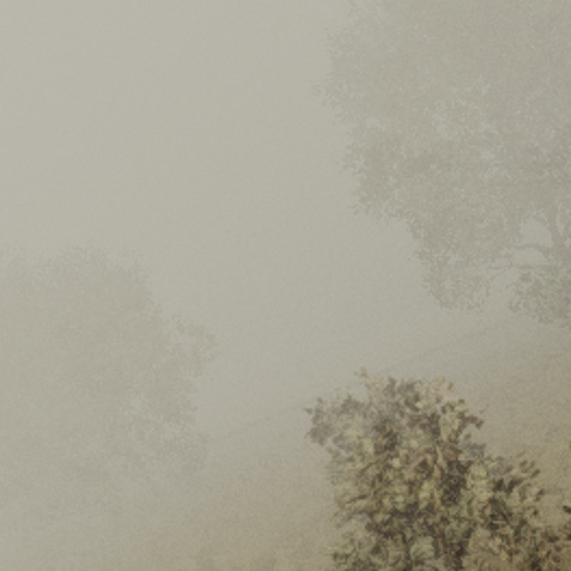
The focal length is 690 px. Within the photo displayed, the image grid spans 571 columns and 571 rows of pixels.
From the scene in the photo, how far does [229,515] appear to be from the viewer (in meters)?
22.2

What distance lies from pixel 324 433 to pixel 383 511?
216 inches

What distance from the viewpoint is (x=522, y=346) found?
34151 mm

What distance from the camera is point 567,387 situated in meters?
21.0

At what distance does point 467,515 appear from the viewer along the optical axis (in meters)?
8.30

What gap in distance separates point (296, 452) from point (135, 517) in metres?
7.36

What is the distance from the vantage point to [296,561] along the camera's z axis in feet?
48.8

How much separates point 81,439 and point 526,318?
2907 centimetres

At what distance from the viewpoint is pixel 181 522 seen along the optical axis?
970 inches

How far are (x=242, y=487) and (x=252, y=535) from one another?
7.51 m

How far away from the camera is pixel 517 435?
16.9 metres

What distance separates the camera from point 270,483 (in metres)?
25.3

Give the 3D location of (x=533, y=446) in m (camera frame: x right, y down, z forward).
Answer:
(6.33, 4.14, 16.75)

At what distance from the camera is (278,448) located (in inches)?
1252
